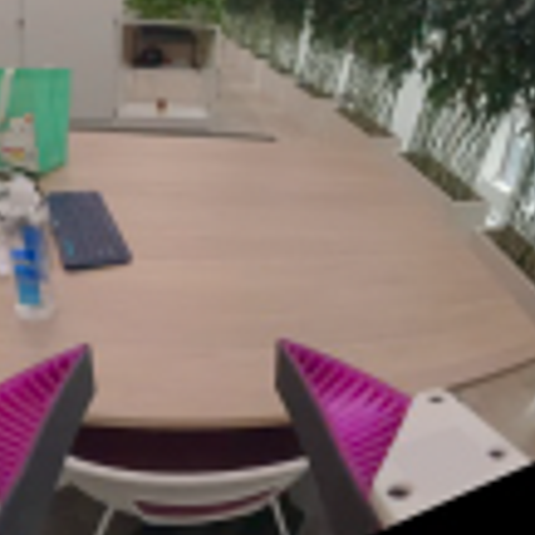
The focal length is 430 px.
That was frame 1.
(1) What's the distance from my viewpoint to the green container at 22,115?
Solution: About 81.0 cm.
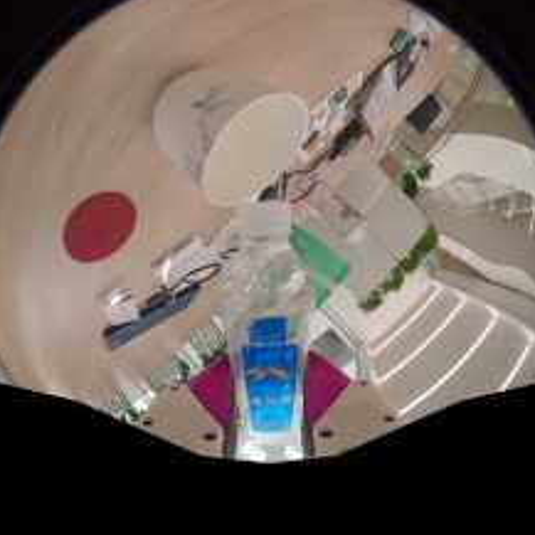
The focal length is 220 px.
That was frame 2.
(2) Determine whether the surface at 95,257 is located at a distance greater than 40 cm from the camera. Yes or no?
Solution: no
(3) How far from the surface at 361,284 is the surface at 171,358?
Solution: My estimate is 243.6 cm.
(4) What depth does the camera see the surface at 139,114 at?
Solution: Its depth is about 11.3 cm.
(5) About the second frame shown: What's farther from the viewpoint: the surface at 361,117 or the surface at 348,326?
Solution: The surface at 348,326, I'd say.
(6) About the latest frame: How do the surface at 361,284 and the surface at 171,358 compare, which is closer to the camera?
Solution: The surface at 171,358 sits closer.
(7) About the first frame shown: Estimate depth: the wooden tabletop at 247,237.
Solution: The camera is 86.7 cm from the wooden tabletop at 247,237.
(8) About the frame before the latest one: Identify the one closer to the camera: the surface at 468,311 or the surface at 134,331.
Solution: The surface at 134,331, I think.
